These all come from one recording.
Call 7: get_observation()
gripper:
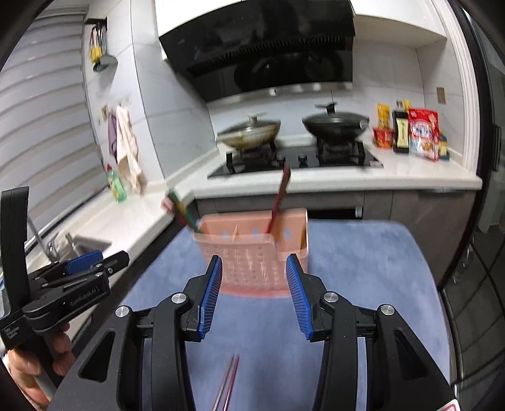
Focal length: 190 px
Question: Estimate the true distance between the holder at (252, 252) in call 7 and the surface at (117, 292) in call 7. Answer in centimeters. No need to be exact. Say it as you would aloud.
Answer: forty-four centimetres

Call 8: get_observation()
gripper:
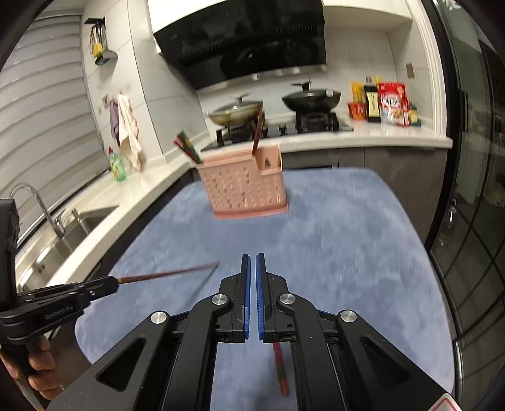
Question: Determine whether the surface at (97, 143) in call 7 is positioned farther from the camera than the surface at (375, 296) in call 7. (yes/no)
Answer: yes

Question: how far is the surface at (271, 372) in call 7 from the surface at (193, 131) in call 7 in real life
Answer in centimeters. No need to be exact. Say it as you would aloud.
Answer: one hundred thirteen centimetres

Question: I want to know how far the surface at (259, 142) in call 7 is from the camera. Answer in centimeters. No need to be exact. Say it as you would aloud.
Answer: eighty-five centimetres

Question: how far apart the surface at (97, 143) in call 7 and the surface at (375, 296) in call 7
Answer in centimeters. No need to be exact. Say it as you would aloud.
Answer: one hundred thirty-six centimetres

